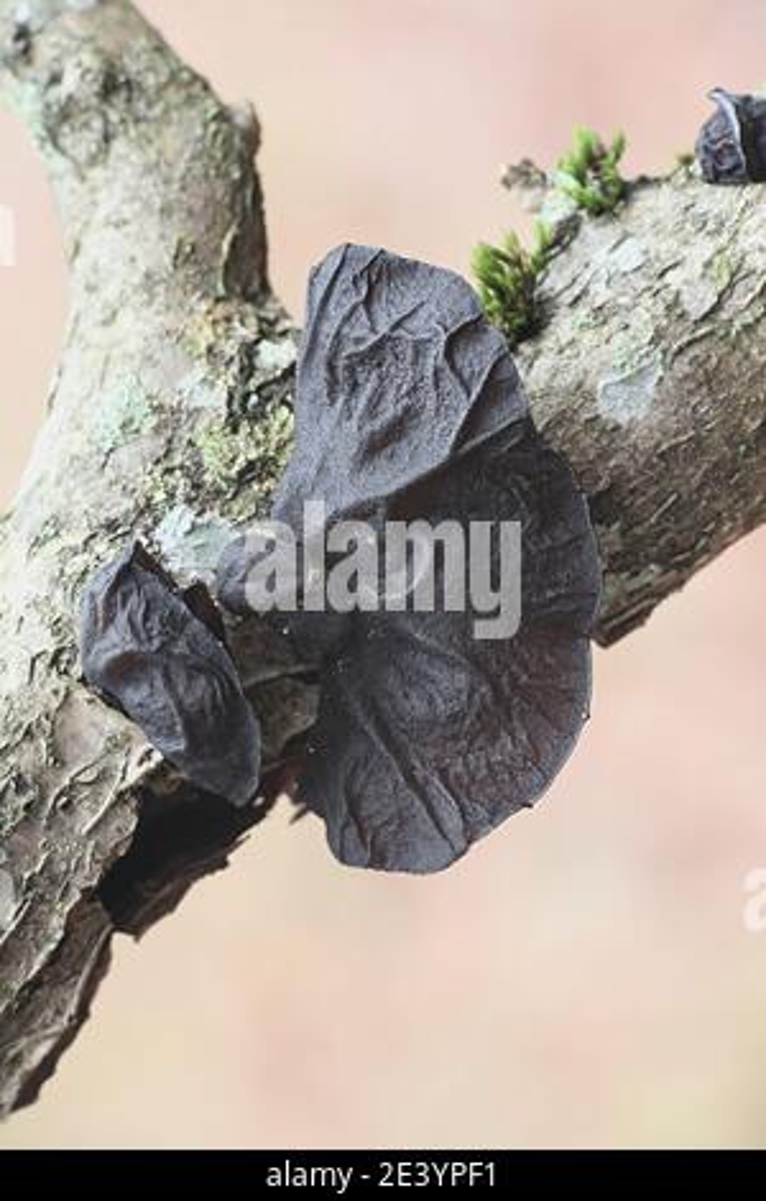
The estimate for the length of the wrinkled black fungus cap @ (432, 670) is 5.0 centimetres.
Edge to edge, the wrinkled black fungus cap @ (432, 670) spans 3.1 centimetres.
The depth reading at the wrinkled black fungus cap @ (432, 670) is 23.0 centimetres.
